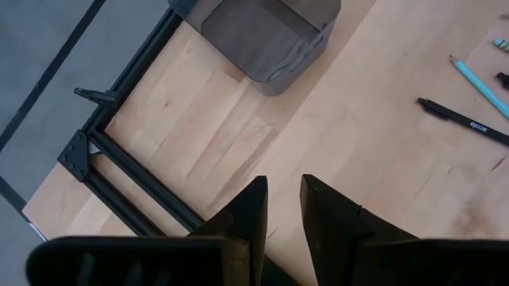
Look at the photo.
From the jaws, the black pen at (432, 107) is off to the right as seen in the photo.
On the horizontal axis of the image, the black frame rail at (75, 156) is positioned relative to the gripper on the left.
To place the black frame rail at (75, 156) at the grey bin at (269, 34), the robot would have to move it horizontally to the right in the image.
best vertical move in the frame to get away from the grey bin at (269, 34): down
